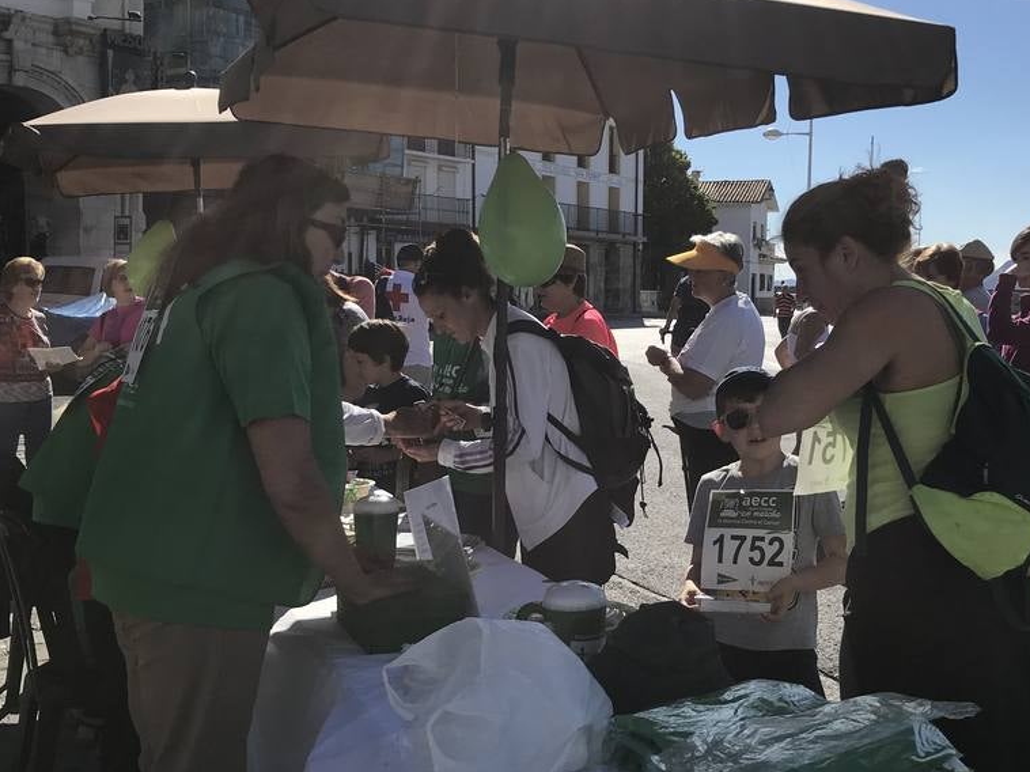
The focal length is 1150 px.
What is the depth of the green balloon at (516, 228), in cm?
340.0
